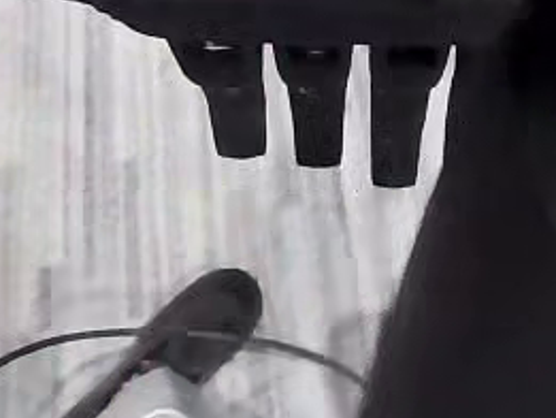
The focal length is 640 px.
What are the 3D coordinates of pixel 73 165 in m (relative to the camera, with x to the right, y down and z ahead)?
(-0.192, -0.043, 0.652)

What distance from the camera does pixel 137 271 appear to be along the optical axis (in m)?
0.619

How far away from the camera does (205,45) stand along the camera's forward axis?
0.318 ft

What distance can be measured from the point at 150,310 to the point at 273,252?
12.0 cm

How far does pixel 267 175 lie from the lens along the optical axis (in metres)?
0.645

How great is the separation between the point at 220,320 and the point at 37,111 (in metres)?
0.278

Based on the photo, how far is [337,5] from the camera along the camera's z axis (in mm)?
67

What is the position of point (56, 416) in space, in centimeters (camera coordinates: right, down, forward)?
(-18.1, 17.3, 58.4)

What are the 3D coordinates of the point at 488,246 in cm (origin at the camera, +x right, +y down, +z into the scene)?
(2.6, 0.5, 7.7)

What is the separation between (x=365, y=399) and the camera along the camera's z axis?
0.122 meters

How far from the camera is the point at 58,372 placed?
59.4 cm

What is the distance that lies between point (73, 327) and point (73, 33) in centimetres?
30.1

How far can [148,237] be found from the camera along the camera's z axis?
628mm

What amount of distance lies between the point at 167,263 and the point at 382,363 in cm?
52.5

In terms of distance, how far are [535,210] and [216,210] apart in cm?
57.2

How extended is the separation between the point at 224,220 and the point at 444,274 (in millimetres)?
550

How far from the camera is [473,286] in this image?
0.081 metres

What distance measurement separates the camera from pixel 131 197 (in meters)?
0.641
